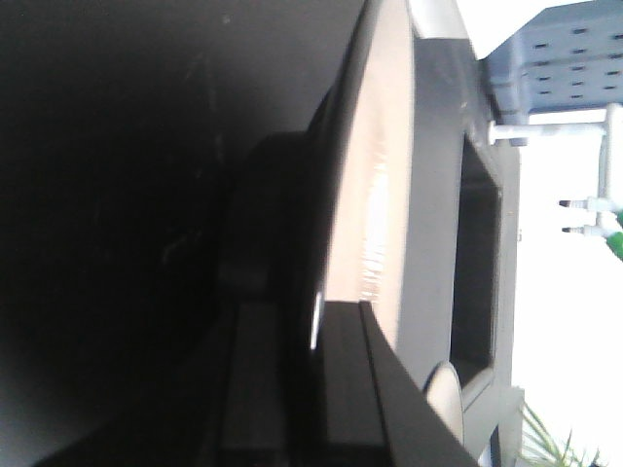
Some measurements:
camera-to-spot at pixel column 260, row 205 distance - 152 millimetres
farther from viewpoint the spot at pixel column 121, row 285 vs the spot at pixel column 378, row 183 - the spot at pixel column 378, row 183
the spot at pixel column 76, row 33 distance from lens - 123 millimetres
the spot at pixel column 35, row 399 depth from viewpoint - 117 millimetres
